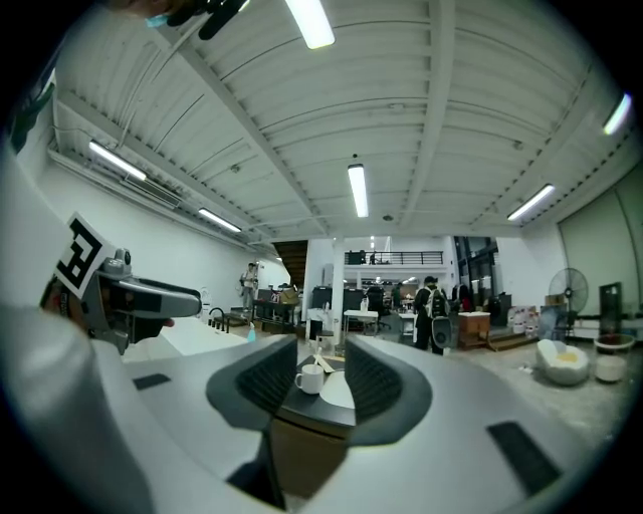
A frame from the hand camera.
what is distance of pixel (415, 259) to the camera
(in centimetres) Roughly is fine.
about 495 centimetres
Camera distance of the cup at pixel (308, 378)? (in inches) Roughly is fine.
about 18 inches
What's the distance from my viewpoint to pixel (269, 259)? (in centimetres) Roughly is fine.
about 519 centimetres
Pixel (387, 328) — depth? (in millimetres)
about 3734 millimetres
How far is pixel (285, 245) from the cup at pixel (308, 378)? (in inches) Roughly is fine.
about 180 inches
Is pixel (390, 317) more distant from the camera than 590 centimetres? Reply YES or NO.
NO
